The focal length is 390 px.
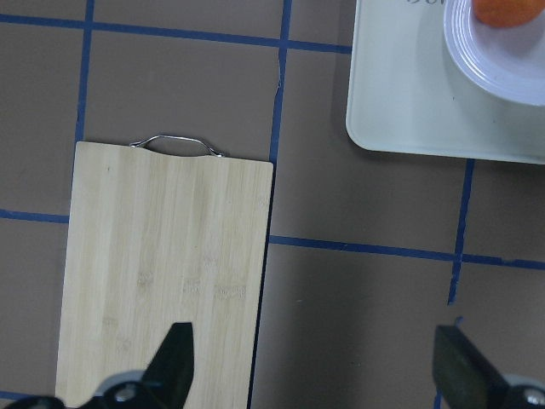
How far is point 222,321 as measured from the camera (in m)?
0.481

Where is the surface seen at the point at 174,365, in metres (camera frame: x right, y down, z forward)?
(-0.031, 0.049, 0.123)

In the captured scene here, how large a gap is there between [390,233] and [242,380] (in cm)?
25.7

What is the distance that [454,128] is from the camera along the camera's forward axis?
475 millimetres

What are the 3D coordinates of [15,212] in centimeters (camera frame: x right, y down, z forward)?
(-32.3, 0.8, 49.1)

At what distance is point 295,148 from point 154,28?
225mm

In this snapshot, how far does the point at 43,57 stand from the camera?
0.482 metres

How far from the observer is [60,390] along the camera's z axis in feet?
1.599

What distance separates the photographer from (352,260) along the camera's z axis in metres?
0.486

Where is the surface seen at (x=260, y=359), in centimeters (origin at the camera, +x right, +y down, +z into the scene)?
(-1.8, 19.1, 49.4)

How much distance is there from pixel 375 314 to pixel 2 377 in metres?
0.482

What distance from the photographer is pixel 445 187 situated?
18.91 inches

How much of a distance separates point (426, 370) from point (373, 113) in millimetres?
323

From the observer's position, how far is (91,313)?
48.1 centimetres

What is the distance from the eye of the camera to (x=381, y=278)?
0.486 m

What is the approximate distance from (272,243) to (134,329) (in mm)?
197

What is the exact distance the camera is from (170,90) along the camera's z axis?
0.481m

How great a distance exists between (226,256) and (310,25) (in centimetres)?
29.7
